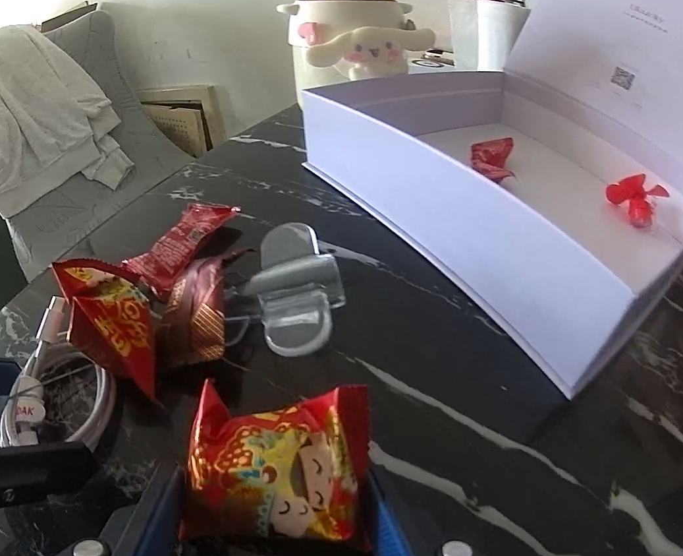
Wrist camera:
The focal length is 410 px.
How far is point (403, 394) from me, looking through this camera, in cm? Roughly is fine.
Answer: Somewhere near 14 cm.
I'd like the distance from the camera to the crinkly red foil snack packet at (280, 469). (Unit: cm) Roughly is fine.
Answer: The camera is 10 cm from the crinkly red foil snack packet at (280, 469).
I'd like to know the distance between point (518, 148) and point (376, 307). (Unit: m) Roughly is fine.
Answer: approx 0.23 m
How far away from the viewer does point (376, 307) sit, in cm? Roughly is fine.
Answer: I'd say 18 cm.
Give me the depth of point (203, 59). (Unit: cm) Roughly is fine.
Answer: Somewhere near 75 cm.
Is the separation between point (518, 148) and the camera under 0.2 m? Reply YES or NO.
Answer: NO
